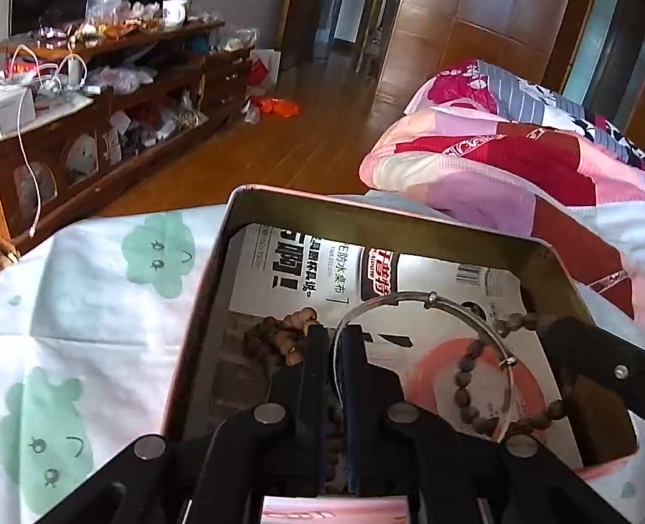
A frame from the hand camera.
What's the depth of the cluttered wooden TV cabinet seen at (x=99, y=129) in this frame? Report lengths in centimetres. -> 101.0 centimetres
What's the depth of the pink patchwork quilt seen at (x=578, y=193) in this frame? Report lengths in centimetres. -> 58.0 centimetres
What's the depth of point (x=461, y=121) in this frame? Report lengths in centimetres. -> 80.1 centimetres
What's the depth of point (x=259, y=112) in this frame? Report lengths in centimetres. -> 198.4 centimetres
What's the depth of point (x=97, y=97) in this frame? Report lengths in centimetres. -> 90.7 centimetres
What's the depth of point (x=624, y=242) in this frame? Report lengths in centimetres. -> 49.2 centimetres
